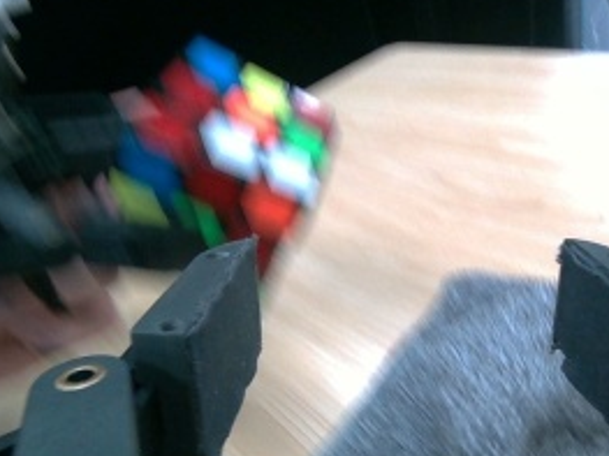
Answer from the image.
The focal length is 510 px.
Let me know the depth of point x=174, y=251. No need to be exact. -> 17 centimeters
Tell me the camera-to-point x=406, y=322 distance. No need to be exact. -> 27 centimeters
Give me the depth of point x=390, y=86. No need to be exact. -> 57 centimeters
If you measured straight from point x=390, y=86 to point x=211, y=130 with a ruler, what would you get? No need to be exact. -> 41 centimeters
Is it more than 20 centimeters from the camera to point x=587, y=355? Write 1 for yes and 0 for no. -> 0
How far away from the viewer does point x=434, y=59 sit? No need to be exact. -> 60 centimeters
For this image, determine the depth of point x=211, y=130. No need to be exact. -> 20 centimeters
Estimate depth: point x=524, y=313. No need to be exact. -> 18 centimeters
